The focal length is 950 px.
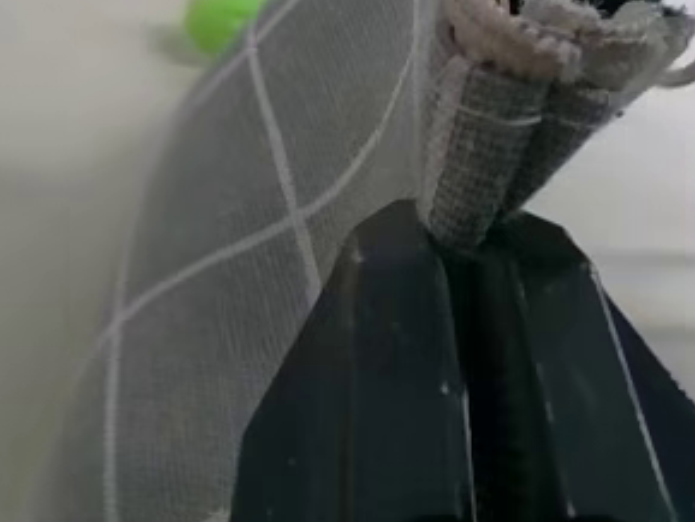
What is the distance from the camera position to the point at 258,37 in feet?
0.57

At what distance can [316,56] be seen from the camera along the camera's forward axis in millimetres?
156

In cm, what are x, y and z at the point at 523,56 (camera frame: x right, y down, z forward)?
(1.3, -1.5, 6.8)

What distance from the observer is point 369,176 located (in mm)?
134

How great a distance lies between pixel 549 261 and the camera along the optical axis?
0.253 feet

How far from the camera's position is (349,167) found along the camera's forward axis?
138 millimetres

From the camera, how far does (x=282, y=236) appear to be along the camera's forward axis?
0.14m

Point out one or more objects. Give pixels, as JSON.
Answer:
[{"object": "light green marker", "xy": [227, 20]}]

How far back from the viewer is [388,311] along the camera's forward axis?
72 mm

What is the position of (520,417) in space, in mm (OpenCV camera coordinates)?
(12, 11, 66)

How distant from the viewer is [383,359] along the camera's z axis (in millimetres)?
68
